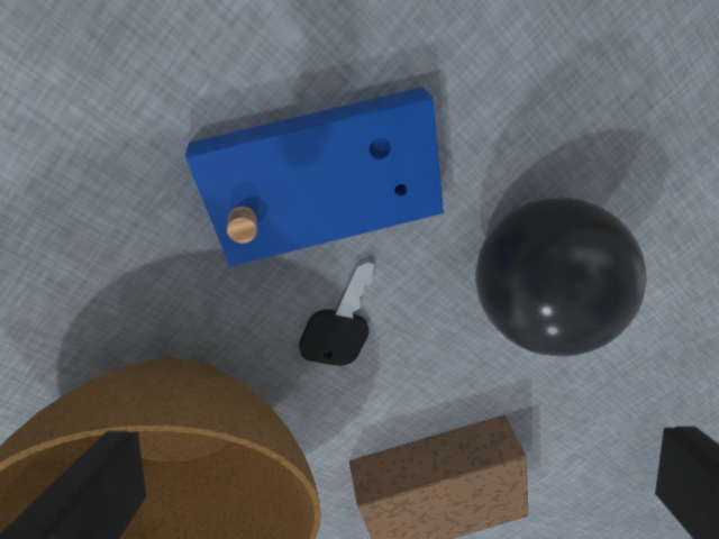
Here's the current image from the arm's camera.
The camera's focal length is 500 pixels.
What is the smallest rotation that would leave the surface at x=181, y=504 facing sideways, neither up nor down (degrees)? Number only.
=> 33
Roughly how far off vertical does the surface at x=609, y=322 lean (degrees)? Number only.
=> 81
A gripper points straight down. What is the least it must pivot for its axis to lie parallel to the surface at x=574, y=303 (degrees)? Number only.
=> 66
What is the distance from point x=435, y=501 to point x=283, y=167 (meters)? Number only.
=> 0.188
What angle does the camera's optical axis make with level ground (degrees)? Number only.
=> 55
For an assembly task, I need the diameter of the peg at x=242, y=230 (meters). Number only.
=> 0.009
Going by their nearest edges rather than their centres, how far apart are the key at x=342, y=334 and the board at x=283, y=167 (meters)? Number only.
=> 0.018
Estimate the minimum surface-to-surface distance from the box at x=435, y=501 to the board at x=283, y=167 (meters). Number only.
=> 0.138
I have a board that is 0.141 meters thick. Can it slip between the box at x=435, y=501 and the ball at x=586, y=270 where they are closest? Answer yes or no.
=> no
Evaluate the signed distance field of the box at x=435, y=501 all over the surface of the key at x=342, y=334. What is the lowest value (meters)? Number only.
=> 0.072
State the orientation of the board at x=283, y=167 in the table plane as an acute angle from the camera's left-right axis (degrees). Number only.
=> 10
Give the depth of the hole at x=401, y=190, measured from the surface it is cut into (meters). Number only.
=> 0.007
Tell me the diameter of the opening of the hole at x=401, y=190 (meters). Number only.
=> 0.005
